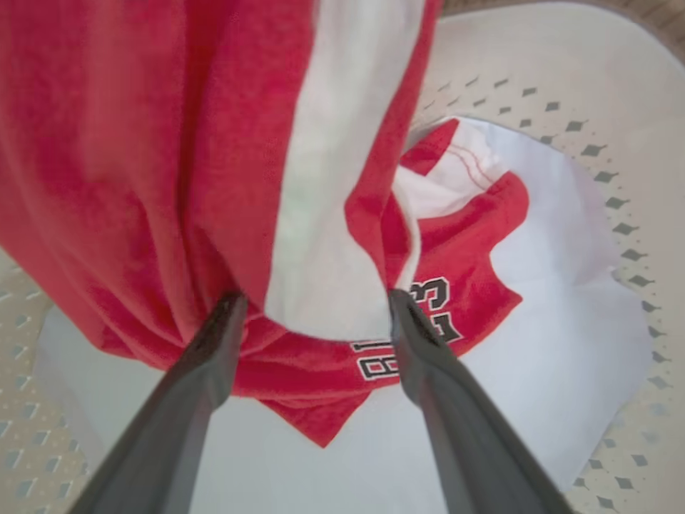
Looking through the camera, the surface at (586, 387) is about 7.2 inches away.
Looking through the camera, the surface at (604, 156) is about 6.1 inches away.
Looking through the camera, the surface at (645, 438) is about 6.3 inches away.
